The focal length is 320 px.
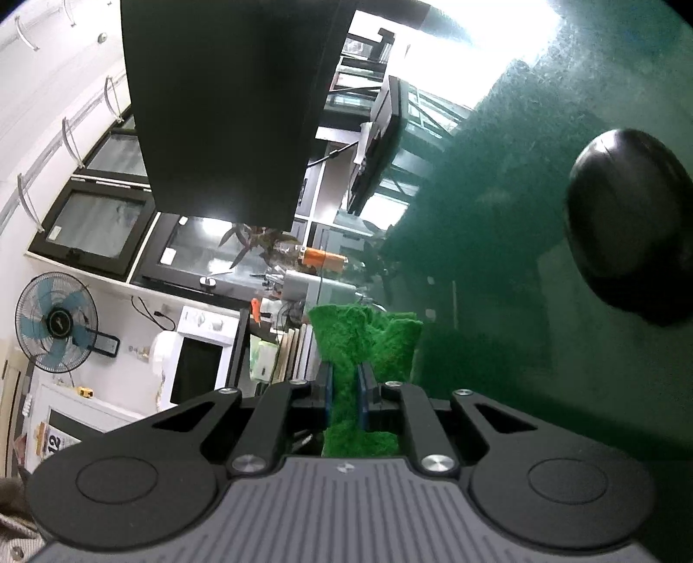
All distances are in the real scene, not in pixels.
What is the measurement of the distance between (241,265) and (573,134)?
1.510 meters

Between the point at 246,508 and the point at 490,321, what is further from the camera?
the point at 490,321

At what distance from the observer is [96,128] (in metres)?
1.401

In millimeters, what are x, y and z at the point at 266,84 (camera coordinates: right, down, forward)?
(-108, -301, 386)

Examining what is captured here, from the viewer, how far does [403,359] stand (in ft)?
0.502

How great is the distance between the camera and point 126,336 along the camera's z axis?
1.344 m

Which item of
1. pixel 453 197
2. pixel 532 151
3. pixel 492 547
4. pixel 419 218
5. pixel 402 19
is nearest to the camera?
pixel 492 547

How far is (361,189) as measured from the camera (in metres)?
0.516

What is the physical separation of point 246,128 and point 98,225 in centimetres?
152.4

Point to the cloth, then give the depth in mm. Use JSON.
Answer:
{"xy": [364, 342], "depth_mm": 157}

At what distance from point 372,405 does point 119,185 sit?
2.031 meters

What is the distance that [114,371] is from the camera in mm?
1263

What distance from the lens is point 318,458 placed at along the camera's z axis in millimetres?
58

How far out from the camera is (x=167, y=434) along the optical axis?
2.41 inches

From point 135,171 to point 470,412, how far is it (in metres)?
2.161

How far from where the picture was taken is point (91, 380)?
1.201 m

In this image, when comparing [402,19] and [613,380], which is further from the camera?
[402,19]

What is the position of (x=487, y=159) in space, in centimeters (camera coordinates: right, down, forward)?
(8.7, -8.0, 16.8)
